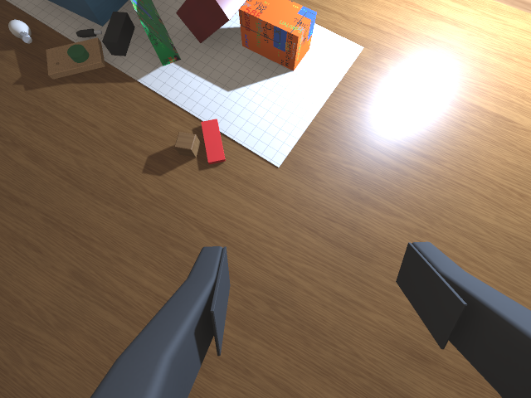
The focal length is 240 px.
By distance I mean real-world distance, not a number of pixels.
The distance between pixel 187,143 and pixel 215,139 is 1.5 inches.
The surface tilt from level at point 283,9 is 0°.
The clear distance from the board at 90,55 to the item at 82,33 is 0.4 inches.
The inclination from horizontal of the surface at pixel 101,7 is 90°.
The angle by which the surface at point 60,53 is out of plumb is 90°.
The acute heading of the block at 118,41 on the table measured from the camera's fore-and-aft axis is 5°.
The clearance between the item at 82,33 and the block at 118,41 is 1.0 inches.
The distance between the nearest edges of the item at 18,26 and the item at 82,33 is 2.6 inches.
